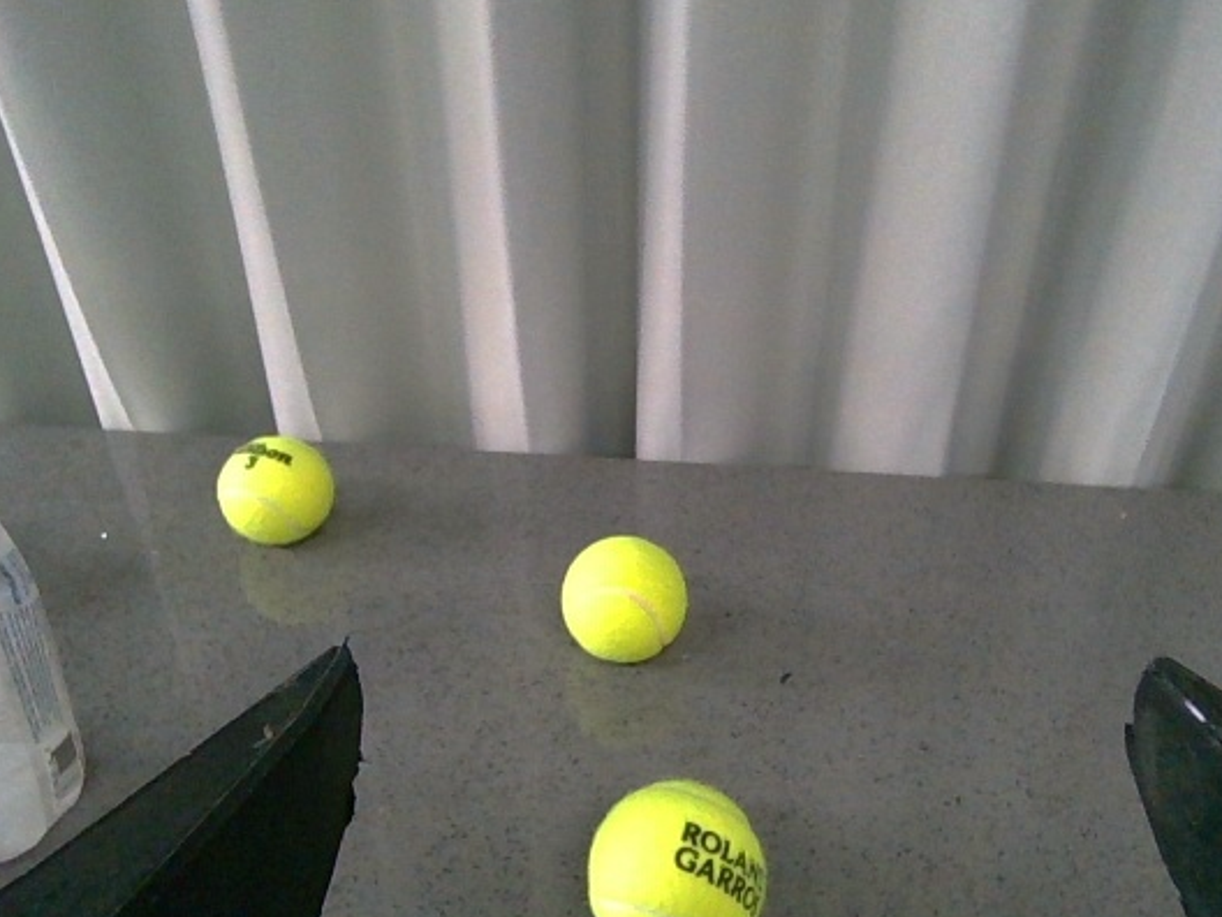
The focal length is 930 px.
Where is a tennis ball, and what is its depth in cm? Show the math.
Pixel: (679, 871)
Edge pixels: (589, 877), (764, 877)
Span in the image = 764 − 589 = 175 px
True span ≈ 6.5 cm
Distance from the camera = focal length × true span ÷ span in the image = 930 × 6.5 ÷ 175 = 34.5 cm
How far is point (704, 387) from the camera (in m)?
0.67
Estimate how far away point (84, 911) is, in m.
0.06
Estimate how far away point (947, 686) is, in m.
0.50
